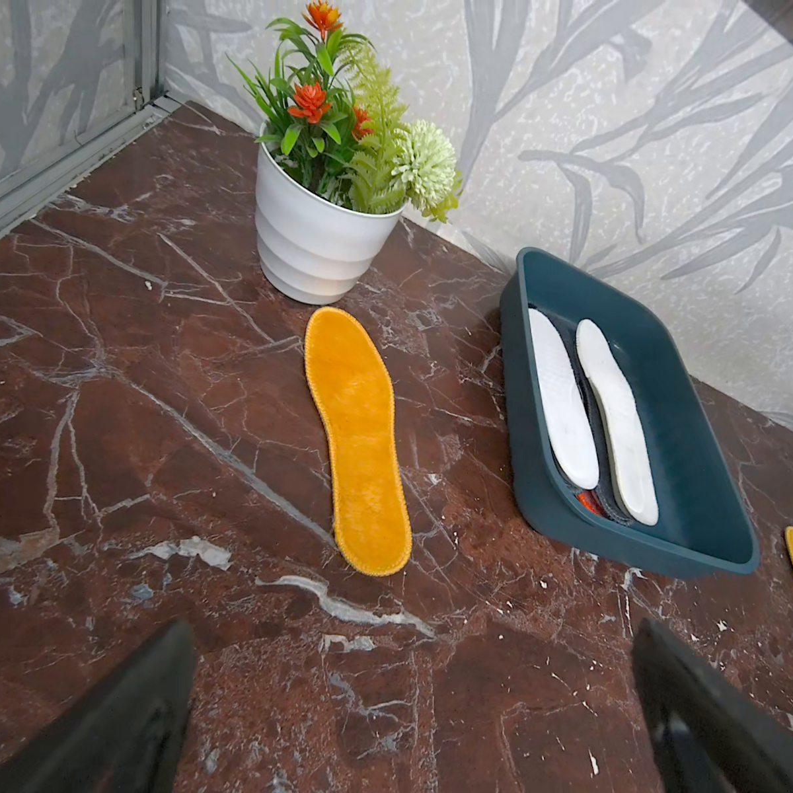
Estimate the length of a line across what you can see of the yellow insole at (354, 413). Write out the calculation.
True size: about 23.6 cm
Opposite edges: (336, 308), (384, 575)
Size in the image = sqrt((384 - 336)^2 + (575 - 308)^2) = 271 px
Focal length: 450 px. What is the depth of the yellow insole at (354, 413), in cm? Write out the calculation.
Distance from the camera = focal length * true size / size in the image = 450 * 23.6 / 271 = 39.2 cm
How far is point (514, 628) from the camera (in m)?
0.339
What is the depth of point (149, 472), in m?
0.284
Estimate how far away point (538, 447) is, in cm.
36.6
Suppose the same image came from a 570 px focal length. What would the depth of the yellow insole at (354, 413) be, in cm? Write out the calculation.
Distance from the camera = focal length * true size / size in the image = 570 * 23.6 / 271 = 49.6 cm
